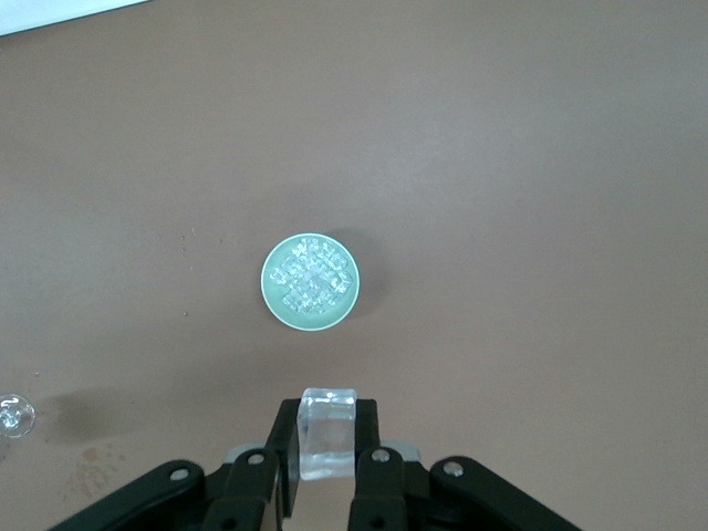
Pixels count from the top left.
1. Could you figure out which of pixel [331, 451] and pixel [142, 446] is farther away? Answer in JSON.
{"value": "pixel [142, 446]"}
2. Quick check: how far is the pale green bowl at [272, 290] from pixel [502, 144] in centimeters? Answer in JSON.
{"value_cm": 38.7}
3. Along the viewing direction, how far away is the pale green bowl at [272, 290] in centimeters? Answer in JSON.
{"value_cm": 60.1}
